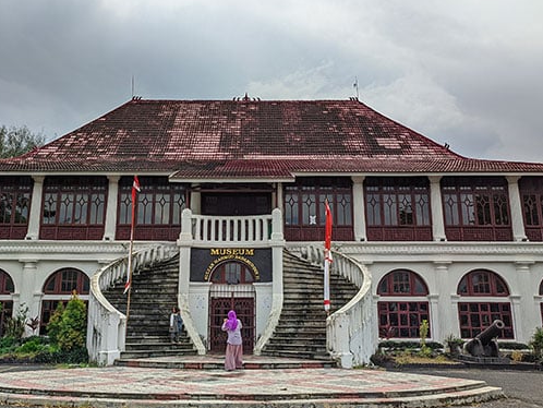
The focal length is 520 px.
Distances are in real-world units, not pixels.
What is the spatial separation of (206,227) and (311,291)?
4.01 metres

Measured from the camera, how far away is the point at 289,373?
1167cm

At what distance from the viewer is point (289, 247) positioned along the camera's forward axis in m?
19.0

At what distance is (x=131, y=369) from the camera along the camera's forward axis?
12176 millimetres

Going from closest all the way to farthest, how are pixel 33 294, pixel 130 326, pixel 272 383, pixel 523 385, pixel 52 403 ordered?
pixel 52 403 < pixel 272 383 < pixel 523 385 < pixel 130 326 < pixel 33 294

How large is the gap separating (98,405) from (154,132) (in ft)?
54.5

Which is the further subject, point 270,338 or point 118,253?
point 118,253

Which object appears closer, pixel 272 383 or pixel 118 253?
pixel 272 383

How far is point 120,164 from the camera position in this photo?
1975 cm

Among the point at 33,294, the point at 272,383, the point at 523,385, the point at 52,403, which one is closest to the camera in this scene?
the point at 52,403

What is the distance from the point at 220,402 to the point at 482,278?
14.4 metres

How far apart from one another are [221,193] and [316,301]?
656 centimetres

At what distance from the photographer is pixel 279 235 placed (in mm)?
16826

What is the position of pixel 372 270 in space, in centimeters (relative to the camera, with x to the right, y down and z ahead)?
(365, 240, 1939)

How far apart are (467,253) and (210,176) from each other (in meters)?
9.72

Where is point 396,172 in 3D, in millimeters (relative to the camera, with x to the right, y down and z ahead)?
(4466, -1123, 19124)

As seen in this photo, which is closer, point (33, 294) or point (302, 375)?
point (302, 375)

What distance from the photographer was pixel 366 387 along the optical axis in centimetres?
905

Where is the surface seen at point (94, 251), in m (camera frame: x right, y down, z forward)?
(-6.54, 1.75, 19.04)

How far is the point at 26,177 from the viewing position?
65.0 ft

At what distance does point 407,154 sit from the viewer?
864 inches

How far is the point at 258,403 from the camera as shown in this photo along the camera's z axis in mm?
7871

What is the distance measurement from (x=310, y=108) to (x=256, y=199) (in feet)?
21.7
